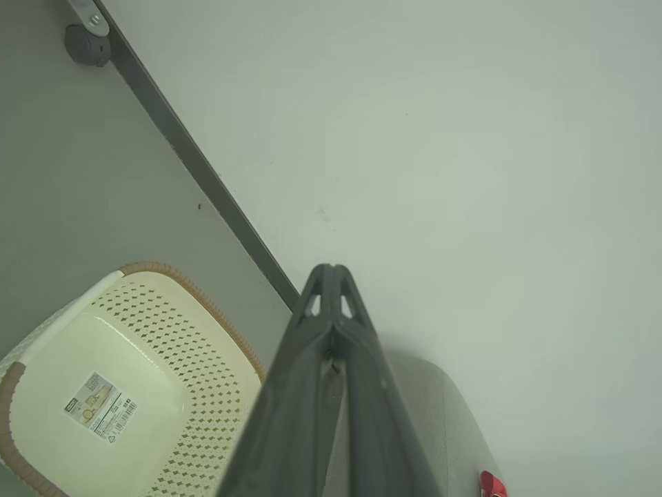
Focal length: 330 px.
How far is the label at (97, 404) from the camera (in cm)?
44.2
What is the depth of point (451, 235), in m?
0.618
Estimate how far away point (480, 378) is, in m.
0.818
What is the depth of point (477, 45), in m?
0.440
